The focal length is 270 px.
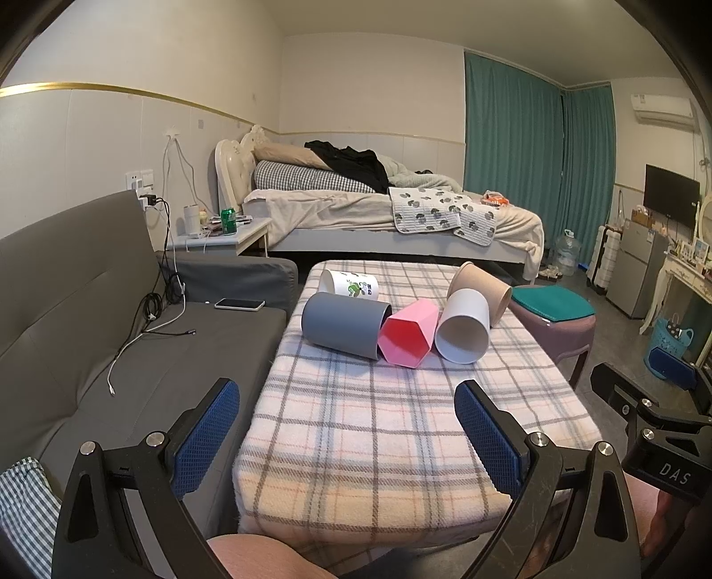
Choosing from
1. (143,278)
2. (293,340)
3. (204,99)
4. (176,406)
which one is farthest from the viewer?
(204,99)

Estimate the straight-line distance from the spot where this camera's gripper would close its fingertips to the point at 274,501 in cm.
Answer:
13.6

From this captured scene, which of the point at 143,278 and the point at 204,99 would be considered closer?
the point at 143,278

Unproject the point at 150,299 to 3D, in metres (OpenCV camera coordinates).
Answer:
(-0.649, -0.020, 0.747)

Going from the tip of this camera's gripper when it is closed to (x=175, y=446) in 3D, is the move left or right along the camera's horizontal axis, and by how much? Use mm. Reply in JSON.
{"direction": "left", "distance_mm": 49}

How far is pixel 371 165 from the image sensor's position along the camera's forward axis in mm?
1652

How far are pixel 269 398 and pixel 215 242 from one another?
0.95m

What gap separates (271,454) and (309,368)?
0.410 ft

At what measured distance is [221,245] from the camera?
1034 mm

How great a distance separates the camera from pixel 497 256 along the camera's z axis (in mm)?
1548

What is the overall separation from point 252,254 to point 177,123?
829 millimetres

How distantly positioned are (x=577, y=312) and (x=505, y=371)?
19.13 inches

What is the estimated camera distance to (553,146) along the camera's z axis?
2.34m

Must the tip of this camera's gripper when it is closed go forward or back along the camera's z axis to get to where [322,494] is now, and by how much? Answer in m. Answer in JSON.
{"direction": "forward", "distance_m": 0.048}

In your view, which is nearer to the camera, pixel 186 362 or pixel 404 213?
pixel 186 362

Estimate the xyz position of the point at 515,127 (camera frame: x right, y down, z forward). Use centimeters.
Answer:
(206.9, -216.7, 232.2)

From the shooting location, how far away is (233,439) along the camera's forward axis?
0.44 meters

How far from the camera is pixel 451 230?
148.5 centimetres

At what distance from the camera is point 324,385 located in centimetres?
29.4

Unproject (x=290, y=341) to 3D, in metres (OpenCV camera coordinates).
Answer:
(-0.075, 0.049, 0.365)

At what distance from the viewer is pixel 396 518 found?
0.16 metres

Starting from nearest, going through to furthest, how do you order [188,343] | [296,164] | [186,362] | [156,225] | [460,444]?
[460,444], [186,362], [188,343], [156,225], [296,164]

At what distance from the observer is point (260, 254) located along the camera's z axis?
1476mm

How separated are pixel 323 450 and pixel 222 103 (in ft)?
6.33

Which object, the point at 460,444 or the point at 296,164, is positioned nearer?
the point at 460,444

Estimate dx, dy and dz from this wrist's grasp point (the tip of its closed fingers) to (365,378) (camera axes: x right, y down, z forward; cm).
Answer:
(2.3, 4.8, 17.5)

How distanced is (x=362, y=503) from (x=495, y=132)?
3589 millimetres
